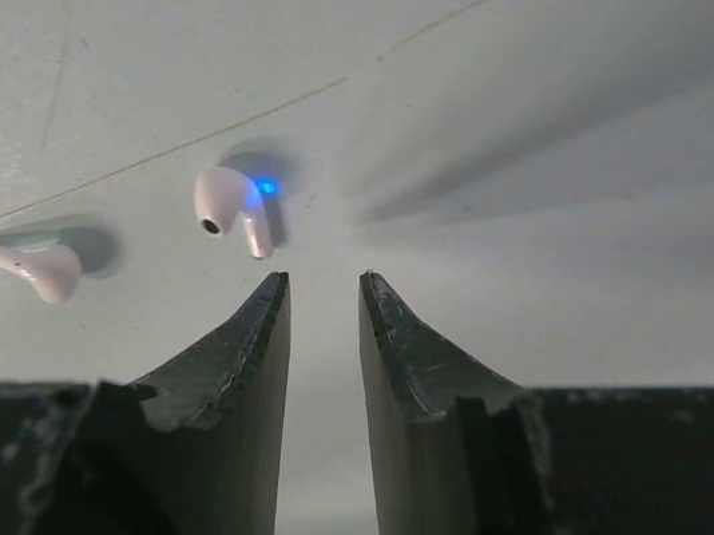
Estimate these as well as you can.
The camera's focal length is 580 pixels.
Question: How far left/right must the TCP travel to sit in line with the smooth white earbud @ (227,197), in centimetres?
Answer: 2.5 centimetres left

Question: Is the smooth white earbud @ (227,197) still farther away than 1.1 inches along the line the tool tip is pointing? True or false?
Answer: False

